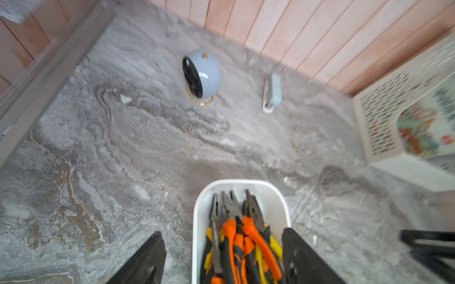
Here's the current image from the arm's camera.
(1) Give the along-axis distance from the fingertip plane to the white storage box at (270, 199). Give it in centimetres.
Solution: 15.7
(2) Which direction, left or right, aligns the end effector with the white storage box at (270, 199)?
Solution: right
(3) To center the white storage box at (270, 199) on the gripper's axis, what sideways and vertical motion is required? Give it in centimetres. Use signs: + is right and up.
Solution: [8.7, -12.8]
